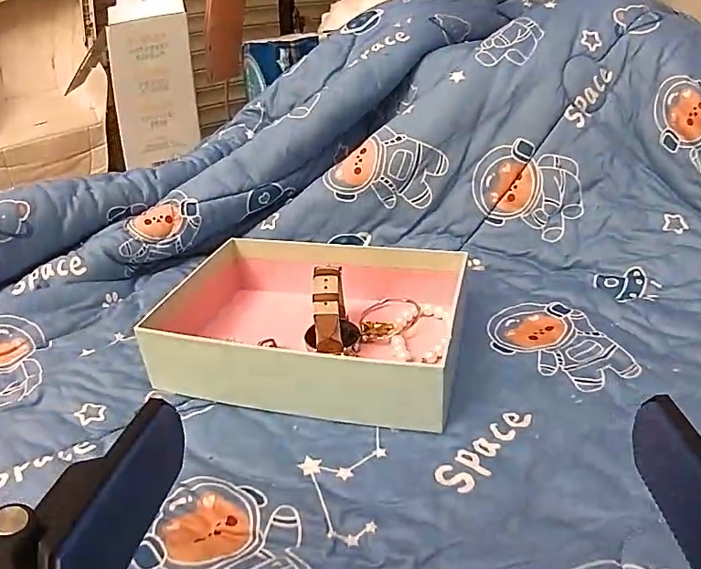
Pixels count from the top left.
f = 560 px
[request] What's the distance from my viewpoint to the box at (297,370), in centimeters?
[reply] 32.2 cm.
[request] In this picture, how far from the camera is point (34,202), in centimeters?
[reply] 45.0 cm.
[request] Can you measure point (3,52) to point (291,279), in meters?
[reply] 1.286 m.
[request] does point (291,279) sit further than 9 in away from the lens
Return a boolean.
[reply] True
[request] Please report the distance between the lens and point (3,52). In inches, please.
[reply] 47.0 in.
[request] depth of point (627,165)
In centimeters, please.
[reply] 48.5 cm.
